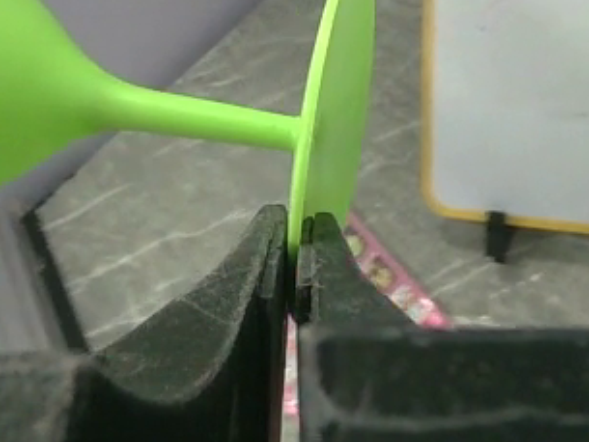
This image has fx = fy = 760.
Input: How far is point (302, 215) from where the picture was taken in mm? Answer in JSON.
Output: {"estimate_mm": 137}
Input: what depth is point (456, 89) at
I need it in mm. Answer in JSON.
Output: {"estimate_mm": 508}
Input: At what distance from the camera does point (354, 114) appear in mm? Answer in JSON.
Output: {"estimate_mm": 172}
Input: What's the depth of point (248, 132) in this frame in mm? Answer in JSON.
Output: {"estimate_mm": 156}
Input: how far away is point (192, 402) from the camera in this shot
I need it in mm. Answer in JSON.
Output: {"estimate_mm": 45}
